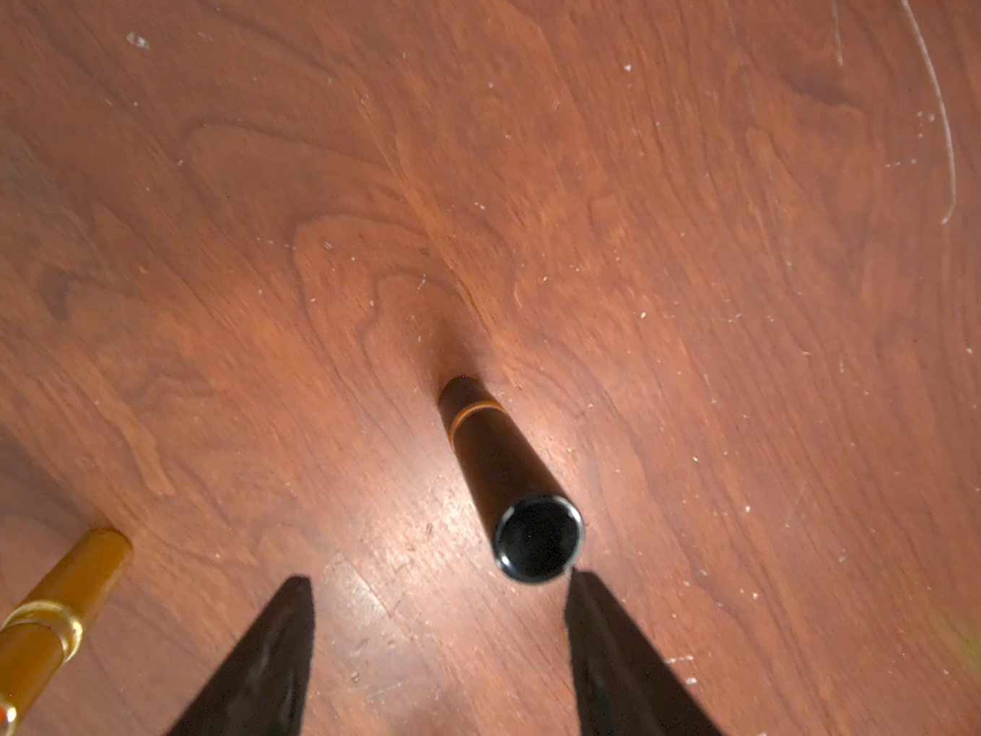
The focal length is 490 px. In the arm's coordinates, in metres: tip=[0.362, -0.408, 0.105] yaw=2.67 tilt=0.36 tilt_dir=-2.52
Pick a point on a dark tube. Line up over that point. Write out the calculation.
Dark tube: at (530, 517)
Where the gripper would land: (406, 425)
Error right in the picture ≈ 0.019 m
Error up in the picture ≈ 0.009 m (measured parallel to the ground, though from here the point appears below the landing spot)
Picture right, in the arm's axes = (cos(yaw), sin(yaw)) = (cos(2.67), sin(2.67)) = (-0.891, 0.454)
Picture up, in the arm's axes = (-sin(yaw), cos(yaw)) = (-0.454, -0.891)
Move = error right · picture right + error up · picture up = 0.019 · (-0.891, 0.454) + 0.009 · (-0.454, -0.891) = (-0.021, 0.001) m
New position = tip + move = (0.362, -0.408) + (-0.021, 0.001) = (0.341, -0.407) m
Distance to move = √((-0.021)² + 0.001²) = 0.021 m
Lined up to begin with (within 0.02 m)? 0.021 ≥ 0.02, so no
